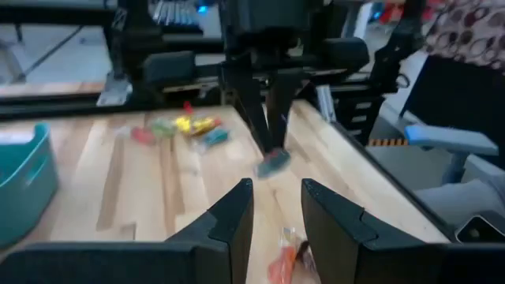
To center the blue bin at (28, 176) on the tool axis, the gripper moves 0.243 m to the left and 0.064 m down.
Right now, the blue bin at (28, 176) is 0.286 m from the gripper tips.
